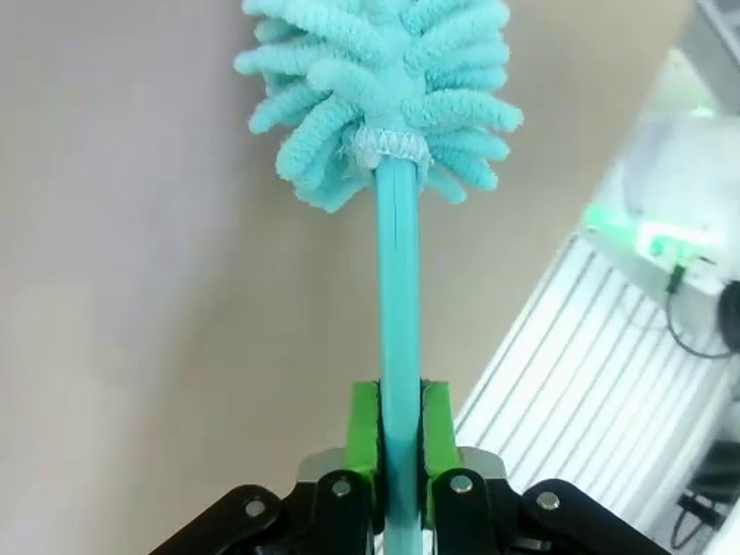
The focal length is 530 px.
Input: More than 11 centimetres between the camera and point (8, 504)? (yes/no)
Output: yes
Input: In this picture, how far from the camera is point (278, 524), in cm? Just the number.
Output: 9.8
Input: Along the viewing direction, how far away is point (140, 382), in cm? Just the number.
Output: 24.9
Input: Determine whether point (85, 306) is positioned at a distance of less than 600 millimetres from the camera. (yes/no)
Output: yes
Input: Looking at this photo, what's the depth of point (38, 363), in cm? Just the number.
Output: 23.2
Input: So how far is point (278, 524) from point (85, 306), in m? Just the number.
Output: 0.186
